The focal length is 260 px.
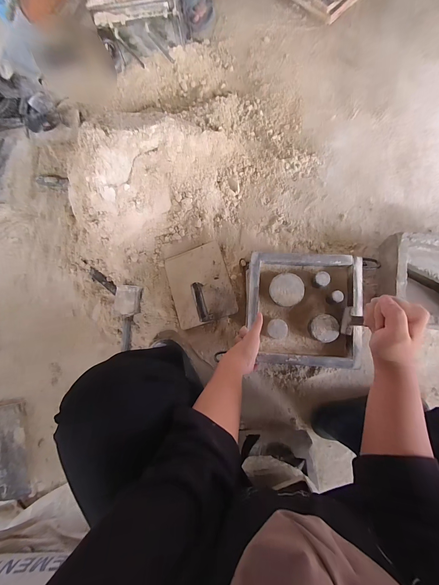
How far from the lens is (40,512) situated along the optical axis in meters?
0.683

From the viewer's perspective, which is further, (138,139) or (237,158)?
(237,158)

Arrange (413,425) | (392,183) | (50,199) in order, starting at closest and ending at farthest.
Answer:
(413,425)
(392,183)
(50,199)

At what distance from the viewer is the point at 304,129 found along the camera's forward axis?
738mm

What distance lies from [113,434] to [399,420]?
1.092 feet

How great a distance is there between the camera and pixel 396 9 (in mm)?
720

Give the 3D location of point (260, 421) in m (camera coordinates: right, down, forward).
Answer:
(0.104, 0.327, 0.646)

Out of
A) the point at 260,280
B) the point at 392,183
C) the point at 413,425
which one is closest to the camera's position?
the point at 413,425

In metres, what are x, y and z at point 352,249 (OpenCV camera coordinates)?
(0.350, -0.113, 0.671)

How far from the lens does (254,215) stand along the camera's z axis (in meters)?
0.709

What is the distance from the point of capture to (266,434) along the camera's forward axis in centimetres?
58.7

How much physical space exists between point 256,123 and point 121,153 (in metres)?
0.412

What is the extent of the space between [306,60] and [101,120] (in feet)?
2.021

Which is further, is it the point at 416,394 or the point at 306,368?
the point at 306,368

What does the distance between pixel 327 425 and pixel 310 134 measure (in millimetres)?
769

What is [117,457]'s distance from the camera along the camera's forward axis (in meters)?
0.269

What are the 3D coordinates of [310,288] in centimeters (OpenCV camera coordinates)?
(21.0, -0.9, 58.7)

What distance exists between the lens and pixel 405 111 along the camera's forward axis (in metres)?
0.682

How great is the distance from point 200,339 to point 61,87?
0.984 metres

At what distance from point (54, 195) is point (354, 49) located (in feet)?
3.196

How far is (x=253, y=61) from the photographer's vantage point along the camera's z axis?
779mm

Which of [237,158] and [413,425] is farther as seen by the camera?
[237,158]

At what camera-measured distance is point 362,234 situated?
66.8 centimetres
